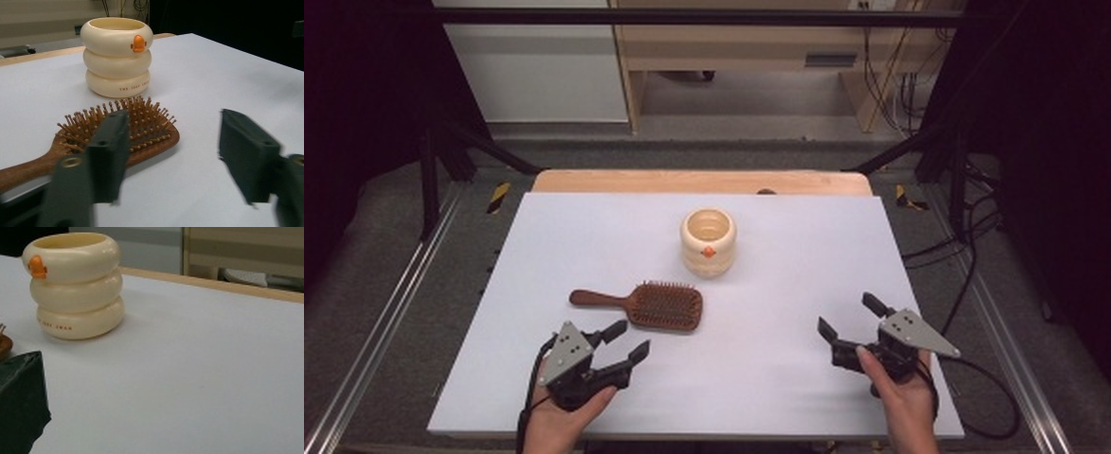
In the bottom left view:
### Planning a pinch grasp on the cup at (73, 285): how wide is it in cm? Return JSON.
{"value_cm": 9.8}

